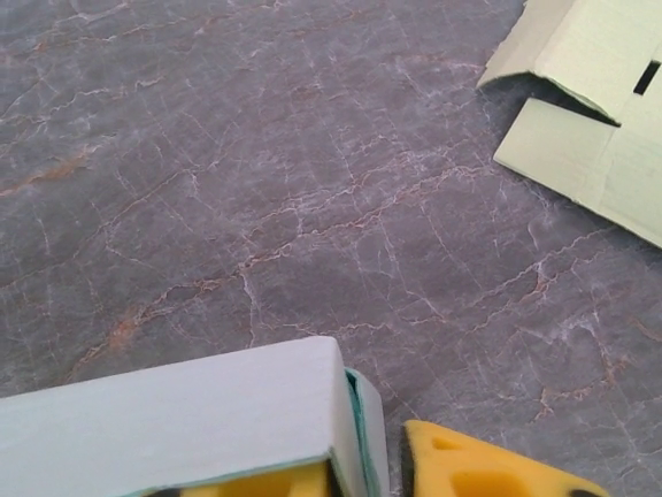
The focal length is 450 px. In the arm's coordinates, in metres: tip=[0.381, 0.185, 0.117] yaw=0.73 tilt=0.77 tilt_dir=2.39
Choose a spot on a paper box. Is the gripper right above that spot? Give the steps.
Paper box: at (647, 62)
Spot straight below the gripper: (394, 430)
Gap right in the image ≈ 0.120 m
Gap up in the image ≈ 0.160 m
Image right, in the arm's axes = (cos(yaw), sin(yaw)) = (cos(0.73), sin(0.73)) = (0.745, 0.667)
Image up, in the arm's axes = (-sin(yaw), cos(yaw)) = (-0.667, 0.745)
Move = gap right × image right + gap up × image up = 0.120 × (0.745, 0.667) + 0.160 × (-0.667, 0.745) = (-0.017, 0.199) m
Target = tip + move = (0.381, 0.185) + (-0.017, 0.199) = (0.364, 0.384) m
Length of the move = √((-0.017)² + 0.199²) = 0.200 m
Lined up (within 0.02 m)? 0.200 ≥ 0.02, so no
